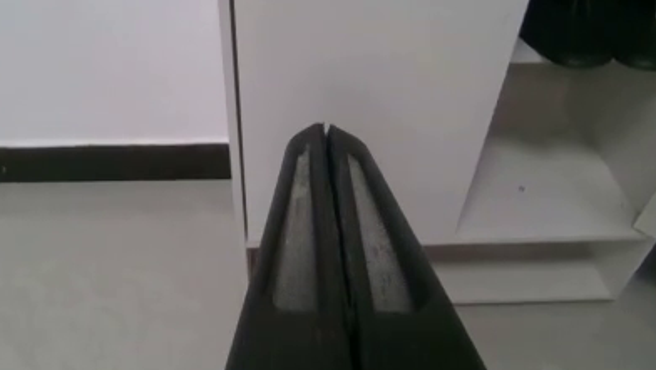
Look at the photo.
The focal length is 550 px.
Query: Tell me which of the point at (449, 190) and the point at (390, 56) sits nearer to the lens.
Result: That would be the point at (390, 56).
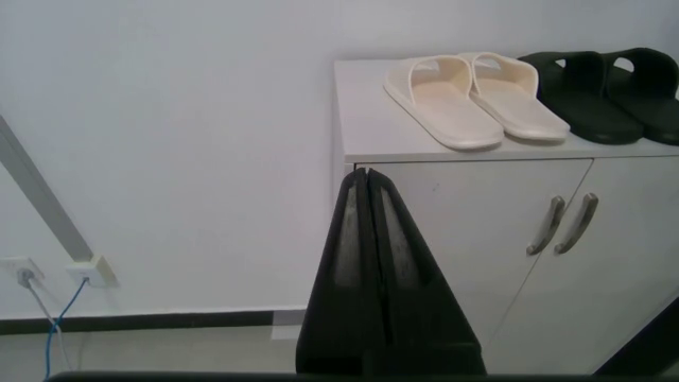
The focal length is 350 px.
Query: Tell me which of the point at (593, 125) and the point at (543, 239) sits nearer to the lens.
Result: That would be the point at (593, 125).
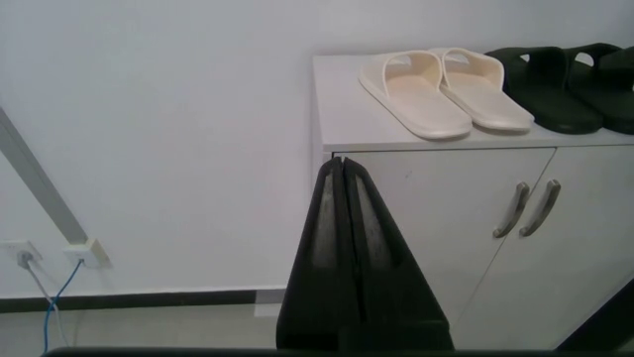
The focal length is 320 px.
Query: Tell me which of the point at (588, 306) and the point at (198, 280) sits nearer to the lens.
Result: That would be the point at (588, 306).
